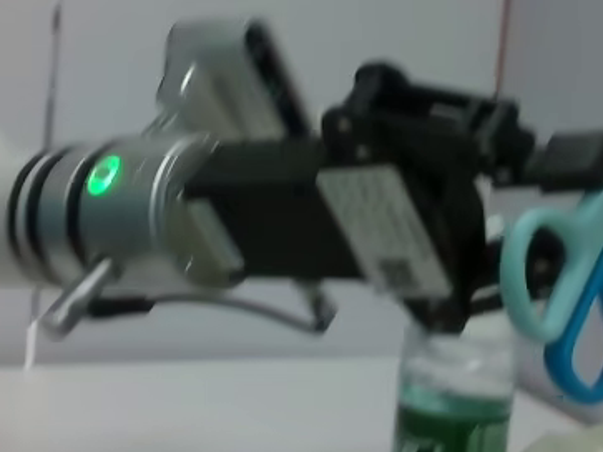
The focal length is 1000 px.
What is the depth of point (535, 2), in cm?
90.7
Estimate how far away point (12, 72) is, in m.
0.79
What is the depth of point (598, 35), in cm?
81.5
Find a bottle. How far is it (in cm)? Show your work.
Position in the image: (455, 379)
Endpoints: (396, 430), (507, 439)
Size in the image = √((507 − 396)² + (439 − 430)²) = 111 px
True size ≈ 5.5 cm
Depth = focal length × true size / size in the image = 1000 × 5.5 / 111 = 49.5 cm
